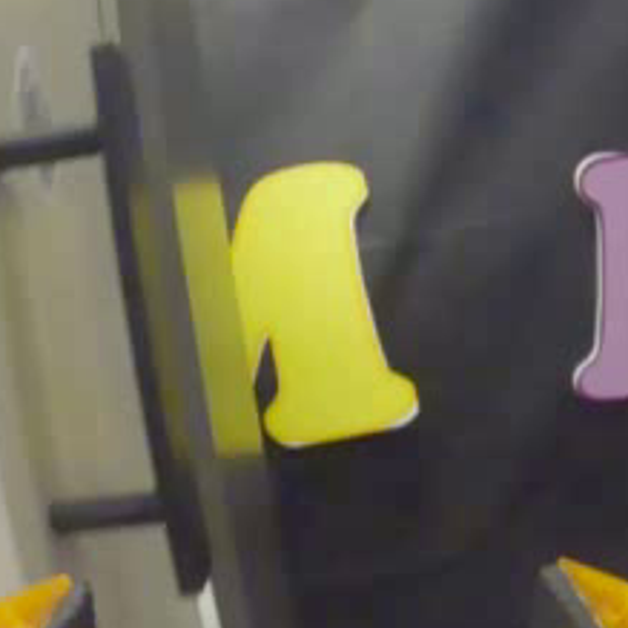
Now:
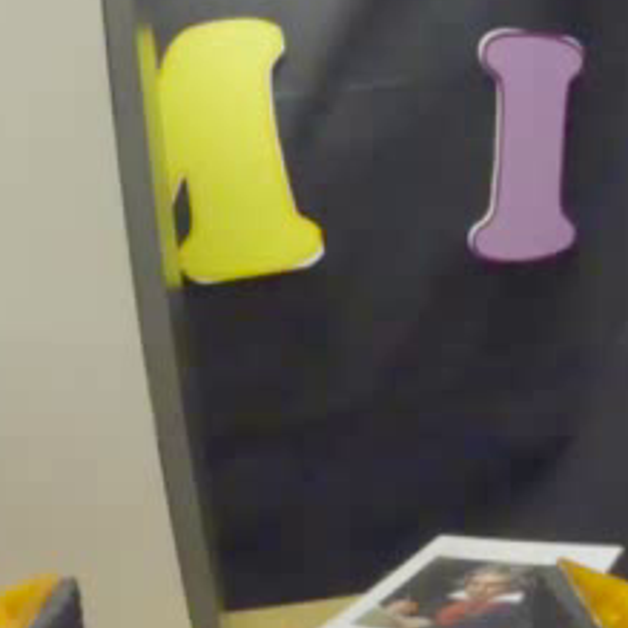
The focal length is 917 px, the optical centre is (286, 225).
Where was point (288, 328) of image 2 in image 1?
[381, 486]
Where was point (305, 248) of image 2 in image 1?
[399, 405]
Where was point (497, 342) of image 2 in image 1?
[607, 484]
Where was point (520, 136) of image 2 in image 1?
[624, 266]
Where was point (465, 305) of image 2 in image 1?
[572, 449]
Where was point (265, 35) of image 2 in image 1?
[346, 179]
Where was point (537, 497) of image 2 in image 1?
out of view
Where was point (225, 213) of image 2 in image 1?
[311, 374]
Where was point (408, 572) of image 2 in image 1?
out of view
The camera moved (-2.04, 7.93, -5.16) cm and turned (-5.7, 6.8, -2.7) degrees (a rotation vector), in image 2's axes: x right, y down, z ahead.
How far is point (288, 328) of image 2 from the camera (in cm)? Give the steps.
Same point in image 1: (381, 486)
Lens distortion: too large to triangulate
Depth ~ 96.3 cm
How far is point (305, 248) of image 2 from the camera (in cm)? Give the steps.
Same point in image 1: (399, 405)
Lens distortion: too large to triangulate
Depth ~ 93.9 cm
